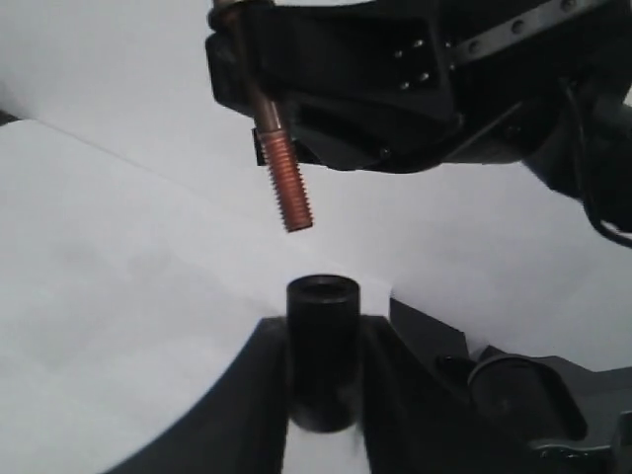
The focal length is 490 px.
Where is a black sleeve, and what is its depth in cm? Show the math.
Pixel: (323, 365)
Edge pixels: (322, 274), (325, 432)
Span in the image = sqrt((325 - 322)**2 + (432 - 274)**2) = 158 px
Real span ~ 3.5 cm
Depth = focal length * real span / span in the image = 490 * 3.5 / 158 = 10.9 cm
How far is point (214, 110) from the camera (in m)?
0.615
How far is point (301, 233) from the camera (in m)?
0.665
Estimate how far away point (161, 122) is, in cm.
64.4
